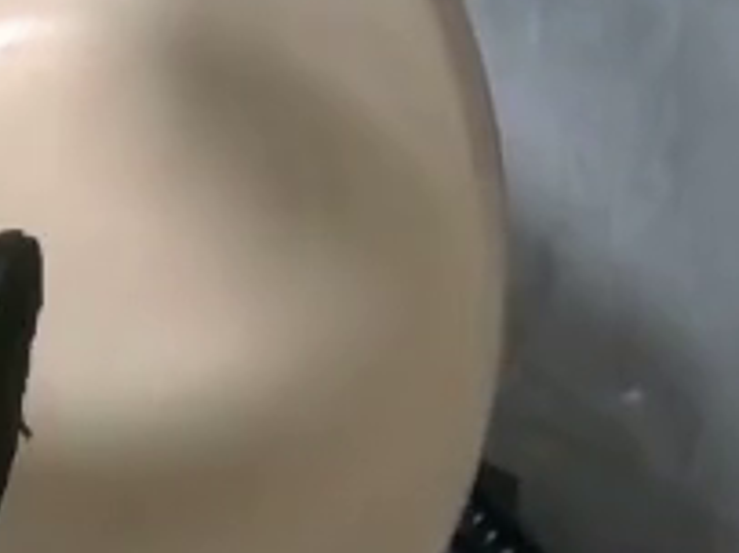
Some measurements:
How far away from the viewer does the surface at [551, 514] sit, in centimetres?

roughly 70.4 cm

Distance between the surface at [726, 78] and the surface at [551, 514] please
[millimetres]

roughly 278 mm

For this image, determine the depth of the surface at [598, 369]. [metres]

roughly 0.702 m

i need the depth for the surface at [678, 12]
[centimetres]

roughly 69.5 cm

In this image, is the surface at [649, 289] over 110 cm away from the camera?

nope

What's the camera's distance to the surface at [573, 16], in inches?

roughly 28.0 in

